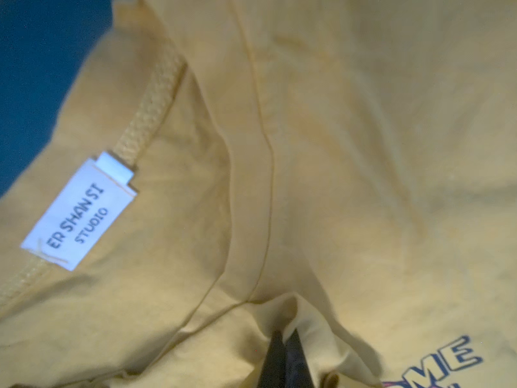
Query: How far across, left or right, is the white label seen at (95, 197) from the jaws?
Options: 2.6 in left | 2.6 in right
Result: 2.6 in left
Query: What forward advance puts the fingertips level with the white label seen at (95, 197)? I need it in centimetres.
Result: 0.9 cm
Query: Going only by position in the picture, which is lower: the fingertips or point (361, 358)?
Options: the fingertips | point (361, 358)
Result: point (361, 358)
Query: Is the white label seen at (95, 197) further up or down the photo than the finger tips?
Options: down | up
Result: up
